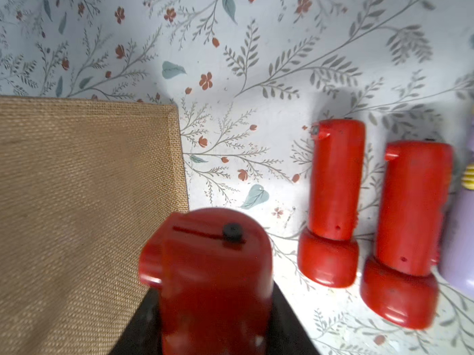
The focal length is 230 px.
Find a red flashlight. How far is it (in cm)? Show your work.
Pixel: (398, 283)
Endpoints: (395, 323), (418, 141)
Size in the image = sqrt((418 - 395)**2 + (323 - 141)**2) = 183 px
Physical size ~ 11.9 cm
Distance = focal length * physical size / size in the image = 230 * 11.9 / 183 = 15.0 cm
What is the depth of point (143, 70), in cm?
27.3
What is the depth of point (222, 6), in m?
0.23
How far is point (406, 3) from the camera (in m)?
0.17
